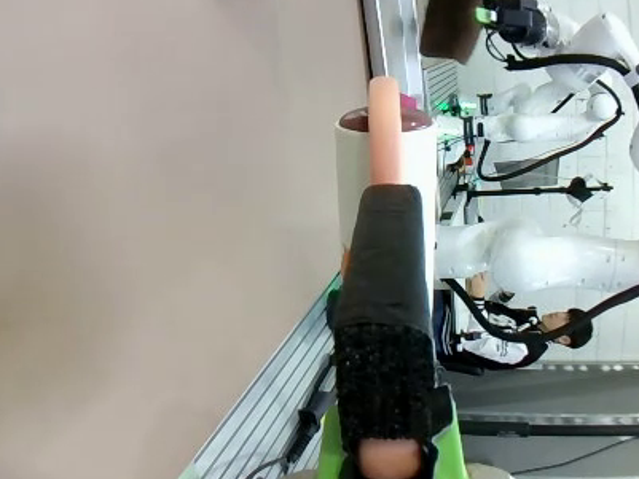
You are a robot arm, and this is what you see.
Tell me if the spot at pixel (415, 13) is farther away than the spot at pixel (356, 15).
yes
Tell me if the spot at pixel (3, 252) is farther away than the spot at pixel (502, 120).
no
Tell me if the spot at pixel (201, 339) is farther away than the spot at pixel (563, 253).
no
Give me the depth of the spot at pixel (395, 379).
10.8 centimetres
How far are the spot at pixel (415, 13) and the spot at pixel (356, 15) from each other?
36.1 centimetres
